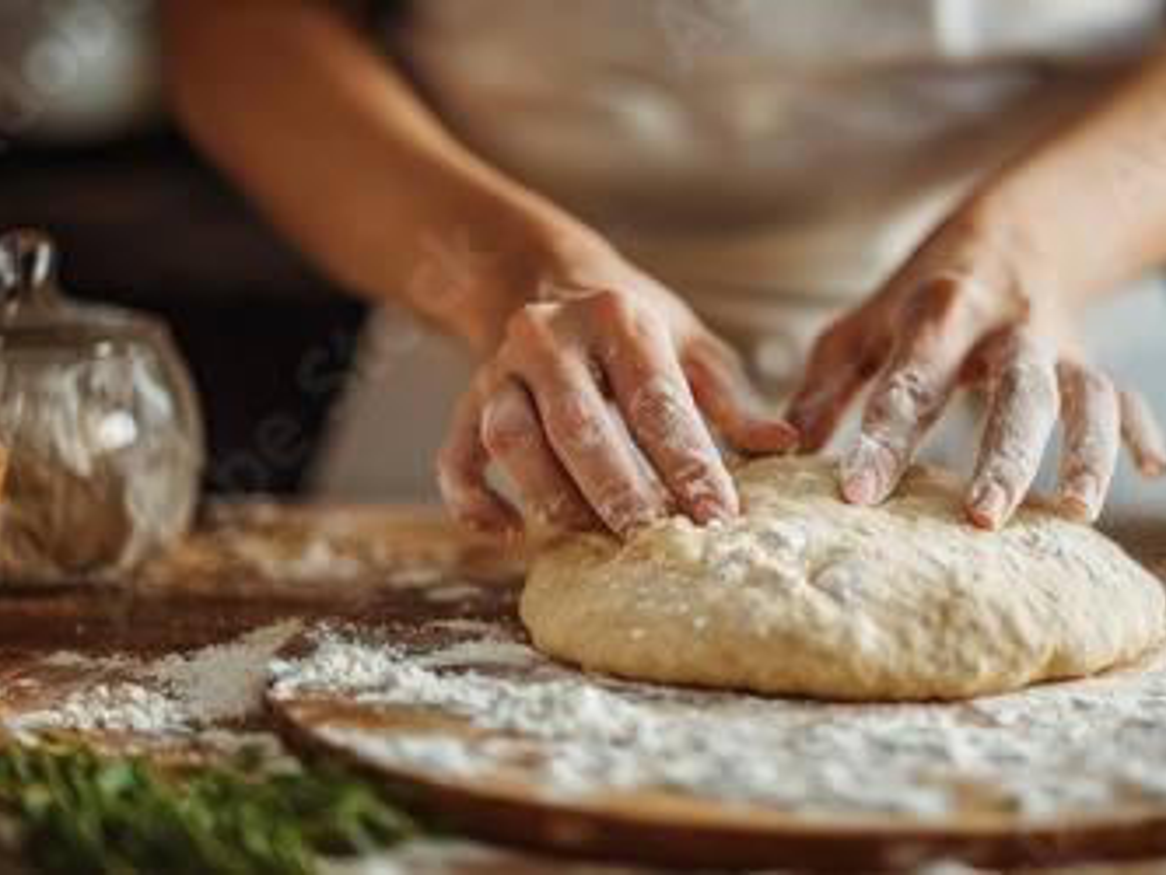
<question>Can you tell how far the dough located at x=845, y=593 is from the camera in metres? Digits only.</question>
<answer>0.87</answer>
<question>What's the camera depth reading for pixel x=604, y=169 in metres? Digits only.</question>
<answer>1.27</answer>
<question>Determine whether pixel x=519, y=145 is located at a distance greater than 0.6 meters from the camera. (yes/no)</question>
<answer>Yes</answer>
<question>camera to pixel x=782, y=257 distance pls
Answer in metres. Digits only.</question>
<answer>1.29</answer>
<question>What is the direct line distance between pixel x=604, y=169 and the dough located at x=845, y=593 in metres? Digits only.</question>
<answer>0.45</answer>
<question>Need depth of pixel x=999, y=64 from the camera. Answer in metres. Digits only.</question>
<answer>1.25</answer>
